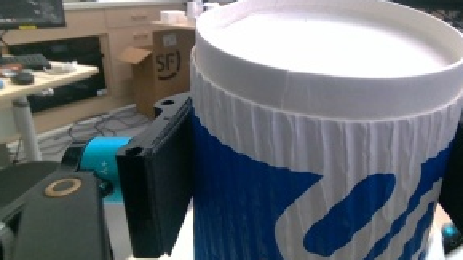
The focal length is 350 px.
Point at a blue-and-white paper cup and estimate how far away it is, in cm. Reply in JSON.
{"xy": [347, 174], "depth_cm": 6.4}
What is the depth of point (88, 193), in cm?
6.3
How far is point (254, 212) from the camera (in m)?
0.071
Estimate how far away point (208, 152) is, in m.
0.076
